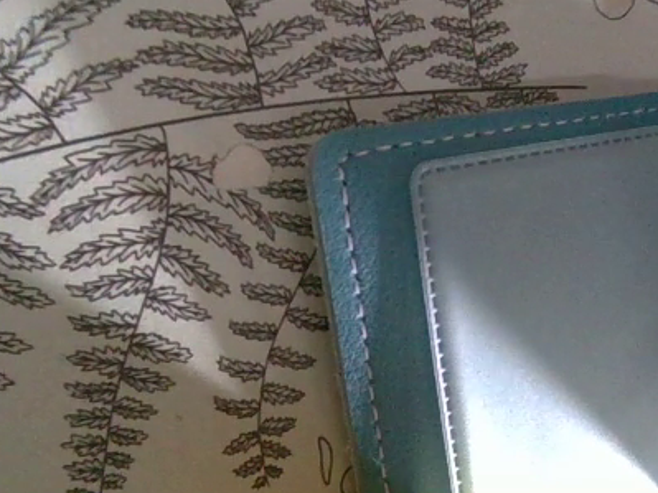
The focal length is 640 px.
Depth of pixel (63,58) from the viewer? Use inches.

3.1in

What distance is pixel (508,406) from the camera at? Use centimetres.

9.5cm

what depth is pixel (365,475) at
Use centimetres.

8.8cm

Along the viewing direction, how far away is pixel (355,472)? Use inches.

3.5in

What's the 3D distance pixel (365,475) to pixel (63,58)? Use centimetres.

6.6cm

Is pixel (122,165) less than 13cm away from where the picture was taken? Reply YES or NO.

YES

